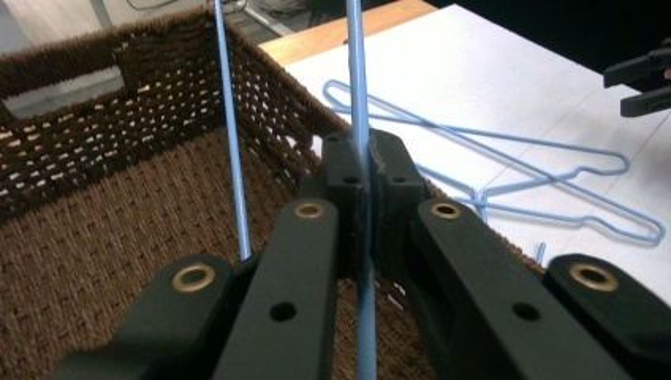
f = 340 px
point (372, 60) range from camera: 0.50 m
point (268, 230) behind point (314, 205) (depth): 0.22 m
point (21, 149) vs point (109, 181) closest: Point (21, 149)
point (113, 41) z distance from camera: 0.26 m
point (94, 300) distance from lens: 0.25 m
